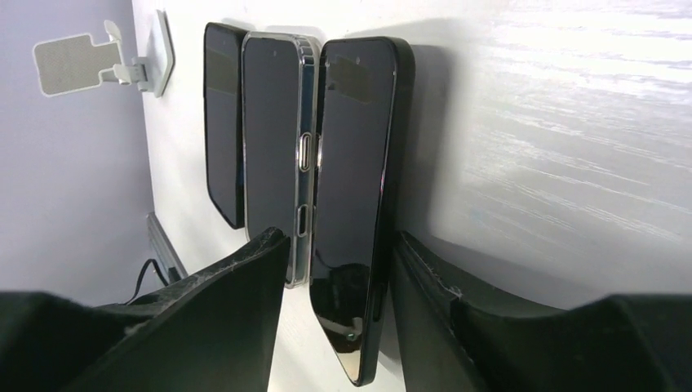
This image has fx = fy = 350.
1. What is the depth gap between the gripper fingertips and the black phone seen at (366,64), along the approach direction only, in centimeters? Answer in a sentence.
The approach depth from the fingertips to the black phone seen at (366,64) is about 3.4 cm.
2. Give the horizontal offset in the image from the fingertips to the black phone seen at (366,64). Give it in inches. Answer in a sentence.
The left/right displacement of the black phone seen at (366,64) relative to the tool tip is 0.4 in to the right.
